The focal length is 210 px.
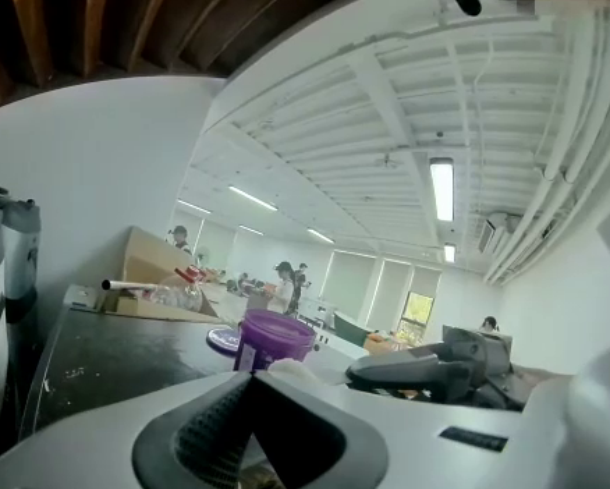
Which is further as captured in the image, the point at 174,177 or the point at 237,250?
the point at 237,250

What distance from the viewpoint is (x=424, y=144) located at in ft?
6.428

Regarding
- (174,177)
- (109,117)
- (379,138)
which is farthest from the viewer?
(379,138)

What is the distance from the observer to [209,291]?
4.586m

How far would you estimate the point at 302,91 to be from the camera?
1.713 m

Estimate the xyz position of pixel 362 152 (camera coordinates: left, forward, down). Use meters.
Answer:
(-0.691, 2.438, -1.061)

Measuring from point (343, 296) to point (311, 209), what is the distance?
2.178m

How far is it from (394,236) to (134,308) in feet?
16.910

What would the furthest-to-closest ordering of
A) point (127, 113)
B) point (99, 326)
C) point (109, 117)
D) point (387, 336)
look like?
point (387, 336) > point (127, 113) > point (109, 117) > point (99, 326)

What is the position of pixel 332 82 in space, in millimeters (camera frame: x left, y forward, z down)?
(-278, 1571, -1314)

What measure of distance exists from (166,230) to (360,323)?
182.82 inches

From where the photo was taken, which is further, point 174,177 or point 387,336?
point 387,336

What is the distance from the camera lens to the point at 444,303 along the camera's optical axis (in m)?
4.607

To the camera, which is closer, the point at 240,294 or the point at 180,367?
the point at 180,367

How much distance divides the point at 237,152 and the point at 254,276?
287.3cm

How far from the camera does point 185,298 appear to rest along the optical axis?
33.31 inches

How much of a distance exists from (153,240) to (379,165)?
2.041 m

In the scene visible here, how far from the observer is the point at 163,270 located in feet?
3.863

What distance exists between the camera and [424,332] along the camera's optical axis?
4.699 meters

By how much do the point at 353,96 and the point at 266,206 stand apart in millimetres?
3174

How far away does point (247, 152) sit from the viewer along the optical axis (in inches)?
102.62

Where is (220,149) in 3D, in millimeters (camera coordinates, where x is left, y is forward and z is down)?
(1210, 2929, -1480)

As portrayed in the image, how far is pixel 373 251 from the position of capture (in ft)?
16.819
